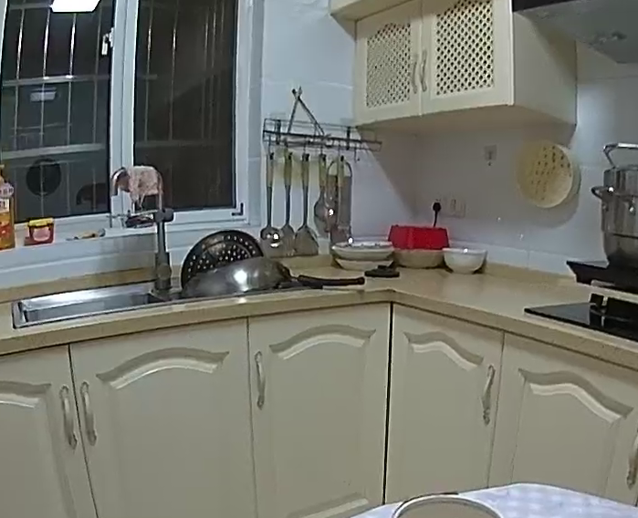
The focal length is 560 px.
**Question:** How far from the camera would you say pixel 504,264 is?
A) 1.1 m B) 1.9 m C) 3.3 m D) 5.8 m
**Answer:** B) 1.9 m

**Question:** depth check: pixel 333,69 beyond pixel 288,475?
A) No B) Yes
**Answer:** B) Yes

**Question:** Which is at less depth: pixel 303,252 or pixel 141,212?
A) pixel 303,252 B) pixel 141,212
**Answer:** B) pixel 141,212

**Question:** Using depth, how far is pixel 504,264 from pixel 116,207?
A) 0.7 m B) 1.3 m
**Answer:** B) 1.3 m

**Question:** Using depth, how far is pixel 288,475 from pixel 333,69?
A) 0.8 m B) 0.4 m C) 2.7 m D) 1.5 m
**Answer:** D) 1.5 m

